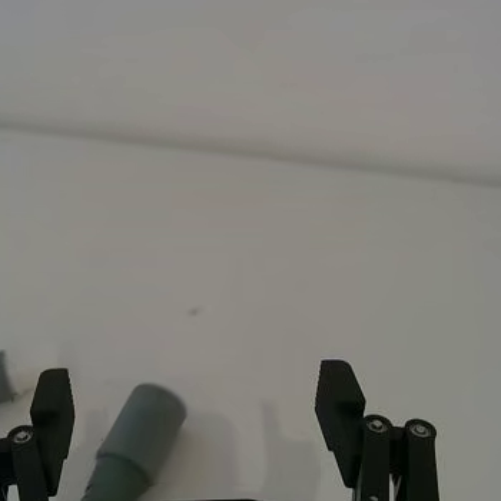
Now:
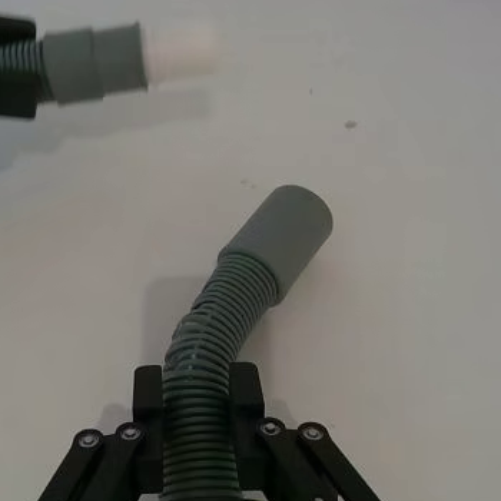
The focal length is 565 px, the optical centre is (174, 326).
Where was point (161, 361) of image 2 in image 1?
out of view
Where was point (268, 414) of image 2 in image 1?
out of view
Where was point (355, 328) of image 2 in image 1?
out of view
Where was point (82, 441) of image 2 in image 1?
on the gripper
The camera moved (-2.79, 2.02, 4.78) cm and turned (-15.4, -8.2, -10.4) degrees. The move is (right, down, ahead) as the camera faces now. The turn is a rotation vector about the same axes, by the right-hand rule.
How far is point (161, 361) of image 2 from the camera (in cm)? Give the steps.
Same point in image 1: out of view, so can't triangulate
Estimated depth ≈ 19.1 cm
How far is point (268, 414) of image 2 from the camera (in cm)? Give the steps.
Same point in image 1: out of view, so can't triangulate
Estimated depth ≈ 17.9 cm
